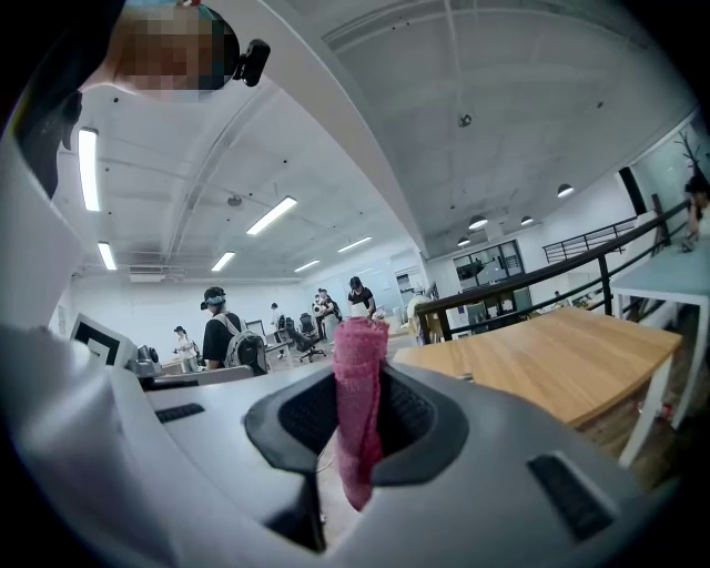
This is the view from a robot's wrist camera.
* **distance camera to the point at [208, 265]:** 4058 millimetres
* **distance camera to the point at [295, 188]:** 3048 millimetres
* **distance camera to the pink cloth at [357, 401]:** 83 millimetres
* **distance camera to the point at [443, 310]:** 1073 millimetres
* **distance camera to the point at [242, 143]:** 1706 millimetres
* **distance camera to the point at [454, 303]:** 1030 millimetres
